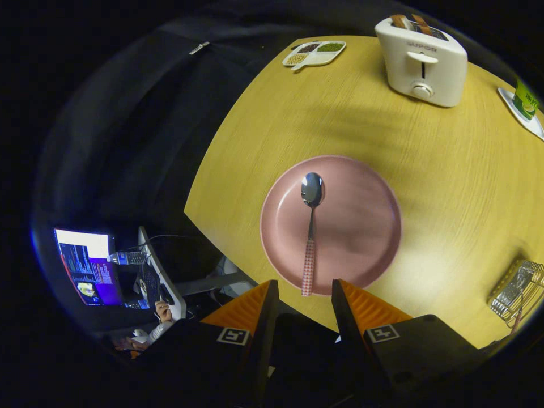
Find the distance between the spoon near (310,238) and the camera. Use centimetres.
26.9 centimetres

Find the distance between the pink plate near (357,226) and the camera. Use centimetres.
23.3 centimetres

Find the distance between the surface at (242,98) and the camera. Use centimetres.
44.9 centimetres

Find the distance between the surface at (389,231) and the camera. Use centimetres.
20.5 centimetres

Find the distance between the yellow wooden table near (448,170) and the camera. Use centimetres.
16.6 centimetres

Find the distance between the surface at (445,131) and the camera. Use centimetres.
16.7 centimetres

